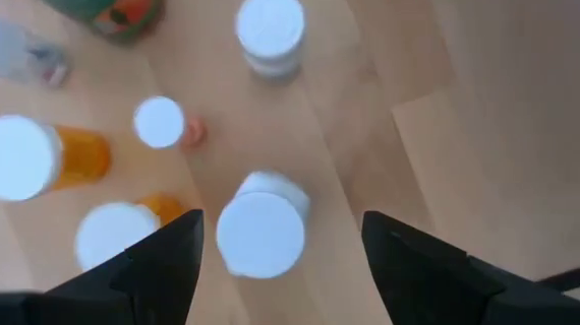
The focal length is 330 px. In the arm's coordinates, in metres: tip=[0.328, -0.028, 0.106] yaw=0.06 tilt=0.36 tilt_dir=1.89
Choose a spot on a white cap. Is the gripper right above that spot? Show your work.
White cap: at (261, 233)
Where the gripper would land: (286, 214)
Error right in the picture ≈ -0.011 m
Error up in the picture ≈ -0.008 m
Picture right, in the arm's axes = (cos(yaw), sin(yaw)) = (cos(0.06), sin(0.06)) = (0.998, 0.060)
Picture up, in the arm's axes = (-sin(yaw), cos(yaw)) = (-0.060, 0.998)
Move = error right × picture right + error up × picture up = -0.011 × (0.998, 0.060) + (-0.008) × (-0.060, 0.998) = (-0.010, -0.009) m
New position = tip + move = (0.328, -0.028) + (-0.010, -0.009) = (0.318, -0.037) m
Length of the move = √((-0.010)² + (-0.009)²) = 0.013 m
Lined up (within 0.02 m)? 0.013 < 0.02, so yes
